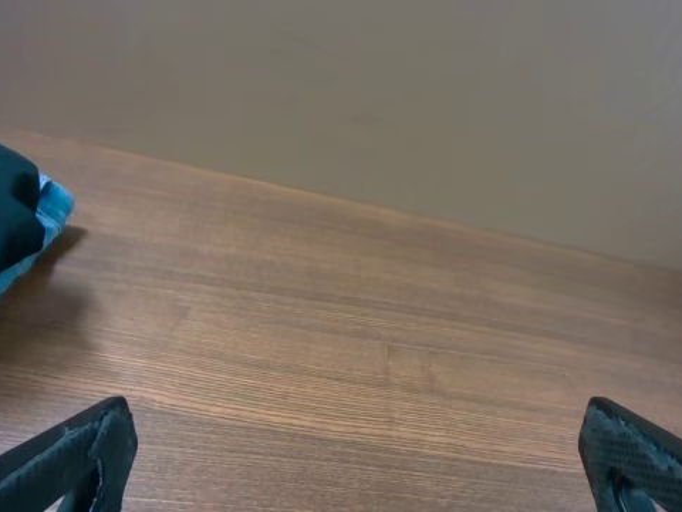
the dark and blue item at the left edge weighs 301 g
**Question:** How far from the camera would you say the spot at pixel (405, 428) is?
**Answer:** 31.3 cm.

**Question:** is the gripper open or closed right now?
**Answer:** it's open, with its two fingers spread wide apart.

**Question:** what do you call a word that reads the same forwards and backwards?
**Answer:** a palindrome

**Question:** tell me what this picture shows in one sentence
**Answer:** a mostly empty brown wood-grain surface in front of a plain beige-grey wall, with dark gripper fingers at the bottom corners and a dark and blue item at the left edge.

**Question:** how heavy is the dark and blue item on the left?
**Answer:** 301 g

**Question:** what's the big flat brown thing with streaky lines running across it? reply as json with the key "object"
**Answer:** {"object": "wooden surface"}

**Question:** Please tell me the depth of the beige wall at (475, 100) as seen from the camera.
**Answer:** Its depth is about 54.4 cm.

